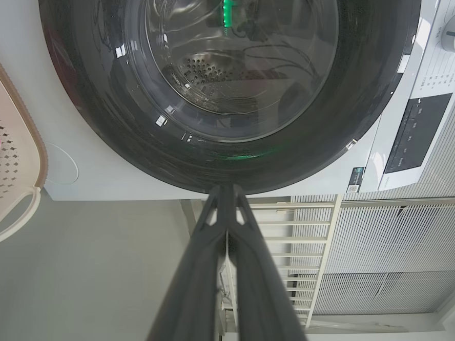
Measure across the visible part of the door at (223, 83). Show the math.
True span ≈ 47.7 cm
Endpoints: (62, 83), (397, 83)
Span in the image = 397 − 62 = 335 px
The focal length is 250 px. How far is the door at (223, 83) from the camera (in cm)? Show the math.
Depth = focal length × true span / span in the image = 250 × 47.7 / 335 = 35.6 cm
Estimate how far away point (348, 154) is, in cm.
46.7
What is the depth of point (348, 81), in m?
0.362
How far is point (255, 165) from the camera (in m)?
0.443
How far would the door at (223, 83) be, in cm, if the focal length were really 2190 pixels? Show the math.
Depth = focal length × true span / span in the image = 2190 × 47.7 / 335 = 311.8 cm
